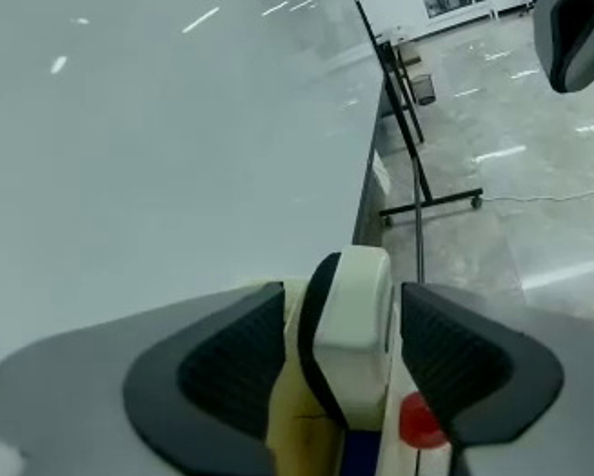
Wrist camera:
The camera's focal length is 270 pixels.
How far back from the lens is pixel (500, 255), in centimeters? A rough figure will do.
Looks like 103cm.

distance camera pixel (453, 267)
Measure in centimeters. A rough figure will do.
I'd estimate 113cm.

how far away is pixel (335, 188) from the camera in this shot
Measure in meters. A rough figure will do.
It's roughly 0.36m from the lens.

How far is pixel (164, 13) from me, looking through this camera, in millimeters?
Maybe 149mm.

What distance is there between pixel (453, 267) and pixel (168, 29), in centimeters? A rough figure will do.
The distance is about 129cm.

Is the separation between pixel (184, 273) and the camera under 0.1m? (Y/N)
N

